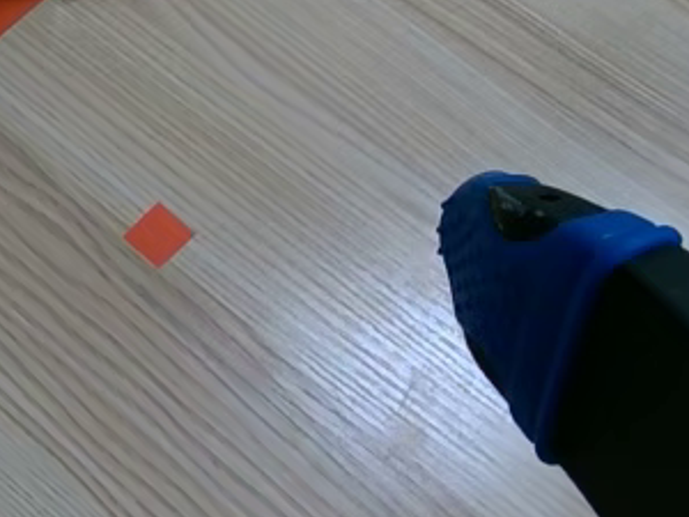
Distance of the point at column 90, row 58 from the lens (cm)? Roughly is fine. around 35cm
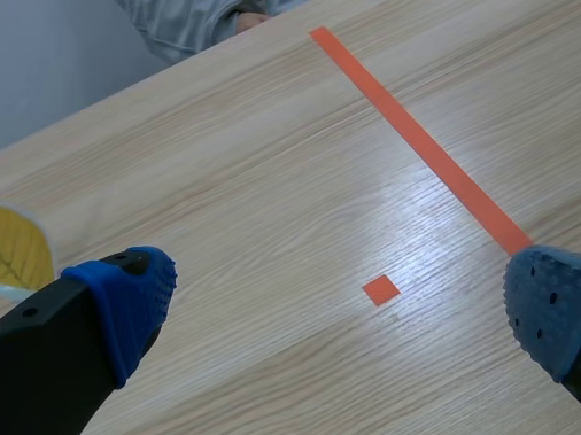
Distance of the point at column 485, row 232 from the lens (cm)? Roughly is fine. around 33cm
